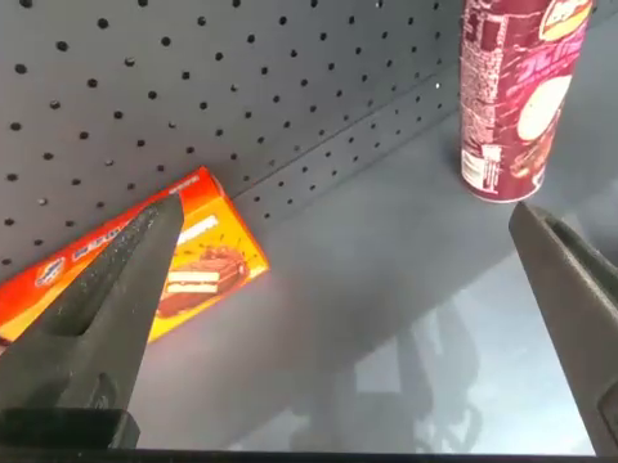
what is distance between the back chip can at (519, 103) and the back orange box at (205, 265)
(A) 150 mm (B) 54 mm (C) 249 mm (D) 90 mm
-> C
The back orange box at (205, 265) and the back chip can at (519, 103): which is further from the camera?
(A) the back orange box (B) the back chip can
-> A
Report the depth value at the spot at (374, 67).
(A) 337 mm (B) 557 mm (C) 124 mm (D) 205 mm
-> A
Is it the spot at (420, 145) or the spot at (1, 25) that's closer to the camera?
(A) the spot at (1, 25) (B) the spot at (420, 145)
-> A
In this picture, how far from the camera is the spot at (334, 30)?
(A) 143 mm (B) 32 mm (C) 68 mm (D) 300 mm
-> D
The spot at (516, 18) or the spot at (482, 311), which one's closer?
(A) the spot at (516, 18) (B) the spot at (482, 311)
-> A
Tell me how far into the scene the spot at (506, 59) sits, measured from the camera.
(A) 242 mm (B) 116 mm (C) 56 mm
-> A
How far is the spot at (1, 25) to the spot at (506, 59)?
(A) 268 mm (B) 559 mm (C) 128 mm
-> A
